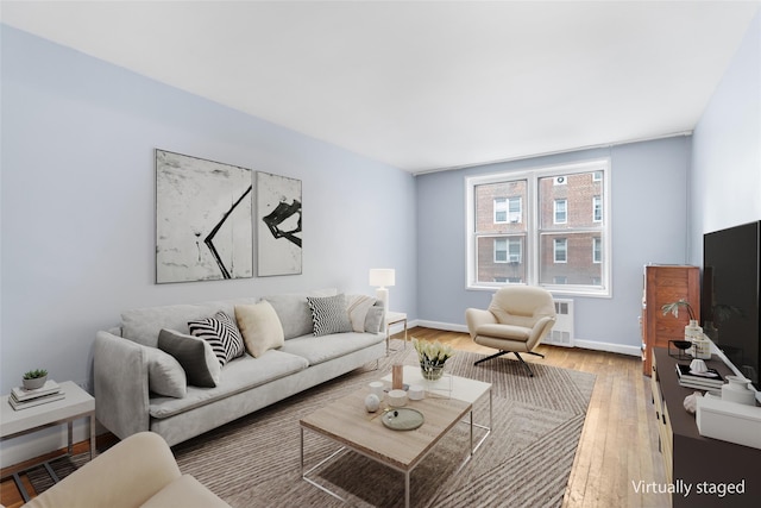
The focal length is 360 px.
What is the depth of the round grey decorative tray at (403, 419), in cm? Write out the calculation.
Edges: (381, 419), (424, 419)
Physical size ≈ 23.7 cm
Size in the image = 424 − 381 = 43 px
Depth = focal length × physical size ÷ size in the image = 360 × 23.7 ÷ 43 = 198.4 cm
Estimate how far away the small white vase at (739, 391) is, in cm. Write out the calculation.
Edges: (721, 392), (754, 392)
Physical size ≈ 15.8 cm
Size in the image = 754 − 721 = 33 px
Depth = focal length × physical size ÷ size in the image = 360 × 15.8 ÷ 33 = 172.4 cm
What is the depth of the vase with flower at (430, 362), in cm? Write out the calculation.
Edges: (433, 341), (433, 380)
Physical size ≈ 27.3 cm
Size in the image = 380 − 341 = 39 px
Depth = focal length × physical size ÷ size in the image = 360 × 27.3 ÷ 39 = 252.0 cm
